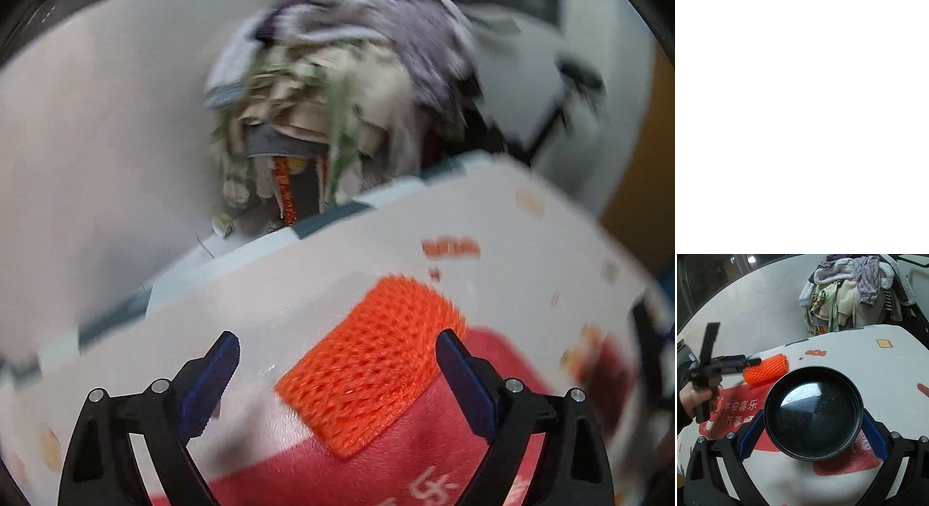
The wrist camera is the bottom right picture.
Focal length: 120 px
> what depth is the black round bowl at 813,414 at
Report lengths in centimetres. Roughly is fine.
Maybe 11 centimetres.
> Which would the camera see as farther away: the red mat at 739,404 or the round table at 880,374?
The red mat, I'd say.
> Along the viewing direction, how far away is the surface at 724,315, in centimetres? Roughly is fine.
The surface at 724,315 sits about 79 centimetres away.
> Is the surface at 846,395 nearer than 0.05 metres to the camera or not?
Nope.
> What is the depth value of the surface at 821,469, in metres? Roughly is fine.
Roughly 0.13 metres.
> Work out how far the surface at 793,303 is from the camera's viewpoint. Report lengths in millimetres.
876 millimetres.
